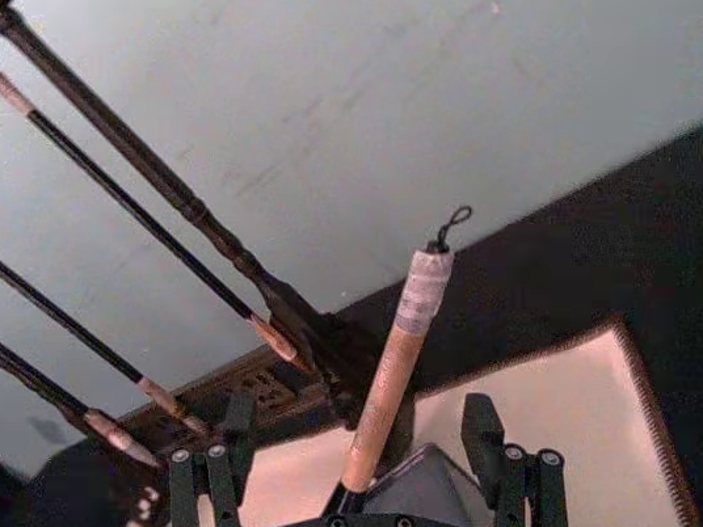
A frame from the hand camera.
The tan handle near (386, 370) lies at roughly 20.8cm from the camera.
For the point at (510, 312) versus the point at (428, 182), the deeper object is the point at (428, 182).
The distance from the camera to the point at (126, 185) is 49.7cm.
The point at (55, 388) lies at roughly 39.9cm from the camera.
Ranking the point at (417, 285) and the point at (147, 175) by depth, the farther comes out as the point at (147, 175).
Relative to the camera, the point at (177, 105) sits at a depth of 43.4cm.
